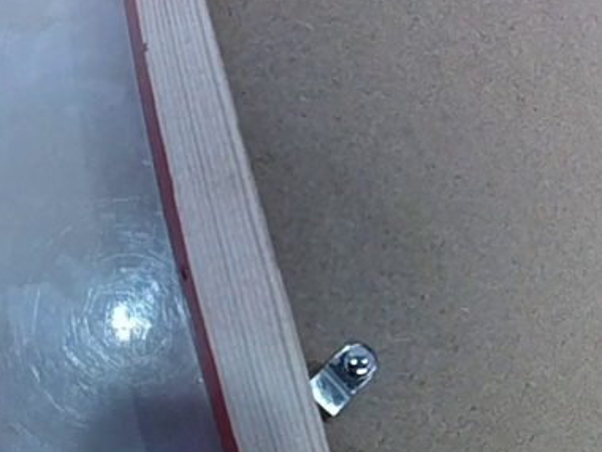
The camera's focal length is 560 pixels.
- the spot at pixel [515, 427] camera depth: 4 inches
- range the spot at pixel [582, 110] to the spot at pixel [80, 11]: 6 inches
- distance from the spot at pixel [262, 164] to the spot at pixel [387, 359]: 2 inches
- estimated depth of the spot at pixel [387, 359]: 4 inches
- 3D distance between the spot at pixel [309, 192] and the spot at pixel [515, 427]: 3 inches
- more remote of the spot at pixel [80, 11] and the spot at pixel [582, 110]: The spot at pixel [582, 110]
